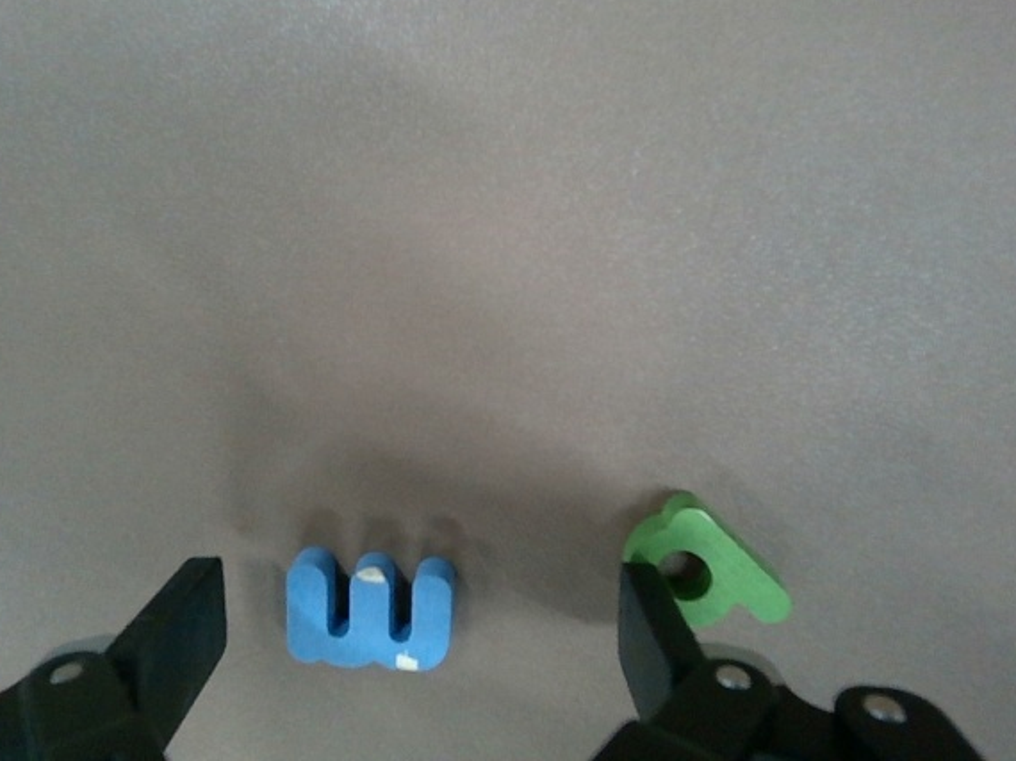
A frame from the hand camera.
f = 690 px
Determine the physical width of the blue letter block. 2.4 centimeters
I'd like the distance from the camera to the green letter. 14.1 centimeters
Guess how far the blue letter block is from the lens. 14.8 centimeters
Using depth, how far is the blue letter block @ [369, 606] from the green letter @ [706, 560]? 7.1 centimeters
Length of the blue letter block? 3.6 centimeters
